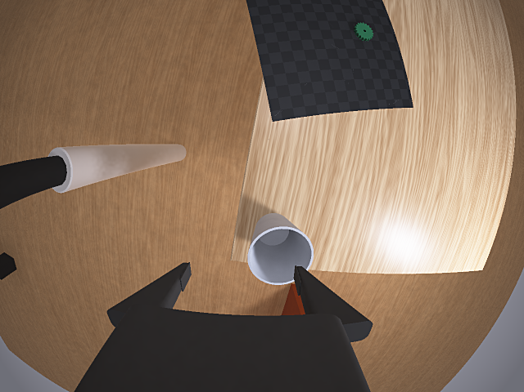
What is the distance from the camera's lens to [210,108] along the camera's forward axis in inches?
43.09

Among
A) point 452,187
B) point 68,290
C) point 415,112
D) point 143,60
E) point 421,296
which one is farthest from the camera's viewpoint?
point 421,296

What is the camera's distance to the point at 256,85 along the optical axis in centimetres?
108.2

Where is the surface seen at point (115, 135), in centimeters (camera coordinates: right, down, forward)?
(-84.9, -35.2, 108.1)

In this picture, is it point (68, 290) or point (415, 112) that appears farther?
point (68, 290)

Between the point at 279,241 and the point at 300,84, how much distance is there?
26.3cm

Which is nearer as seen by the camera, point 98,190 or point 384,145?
point 384,145

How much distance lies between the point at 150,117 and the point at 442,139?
1262 millimetres

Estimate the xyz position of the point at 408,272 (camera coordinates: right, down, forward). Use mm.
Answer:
(336, 176, 423)

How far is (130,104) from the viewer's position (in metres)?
1.050

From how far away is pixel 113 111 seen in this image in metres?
1.049

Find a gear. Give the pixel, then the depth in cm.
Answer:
(364, 32), 30.0 cm

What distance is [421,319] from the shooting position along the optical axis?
1574 millimetres

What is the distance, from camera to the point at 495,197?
1.336 feet

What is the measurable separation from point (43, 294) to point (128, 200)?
5.268ft

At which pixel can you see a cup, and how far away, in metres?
(279, 250), 0.363 metres

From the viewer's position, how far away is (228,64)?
3.435 feet

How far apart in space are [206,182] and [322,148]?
91.3 centimetres

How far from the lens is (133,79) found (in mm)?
1018
